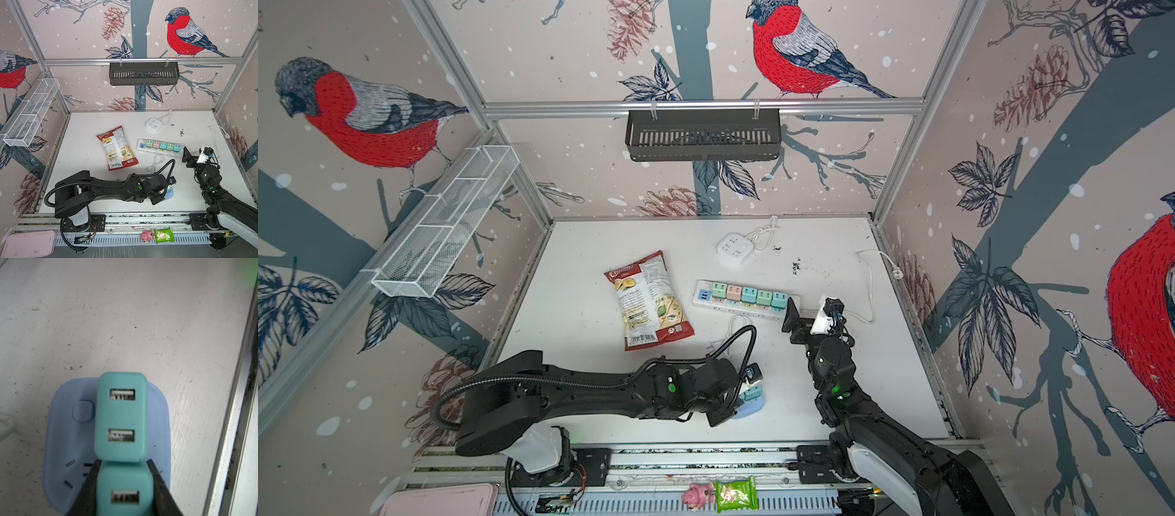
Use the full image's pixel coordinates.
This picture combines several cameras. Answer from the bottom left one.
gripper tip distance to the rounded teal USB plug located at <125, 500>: 1.1 in
